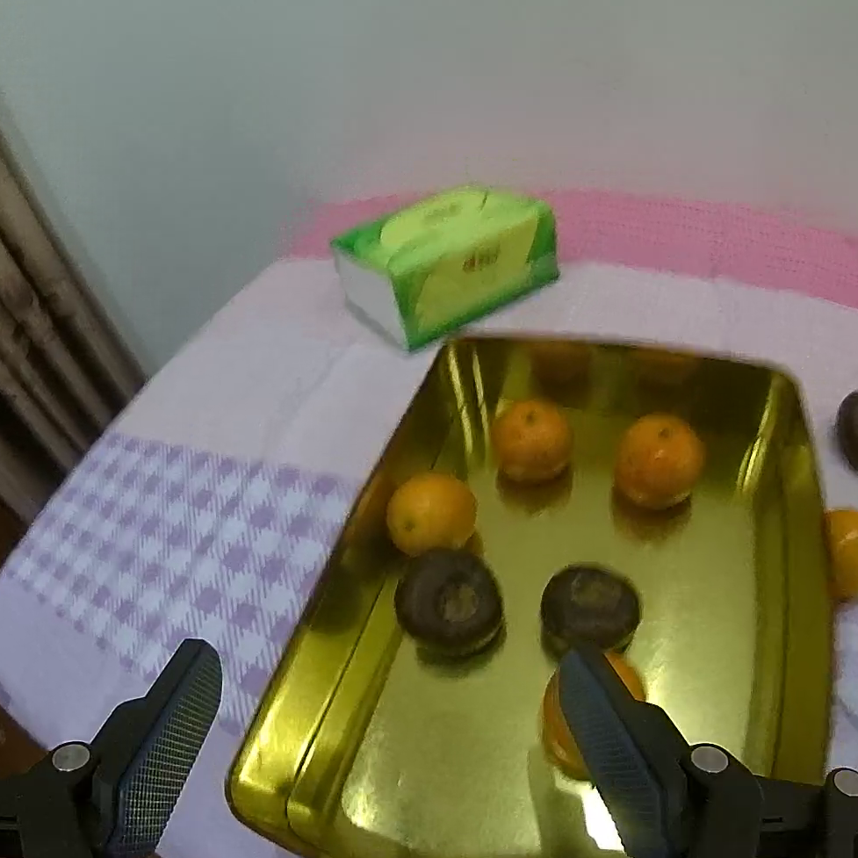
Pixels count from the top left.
width of the dark brown fruit at x=446, y=595: 40 millimetres
d(the dark brown fruit at x=446, y=595, the green tissue box at x=421, y=270): 204 millimetres
camera proximity the dark brown fruit at x=446, y=595 vs the green tissue box at x=421, y=270: The dark brown fruit
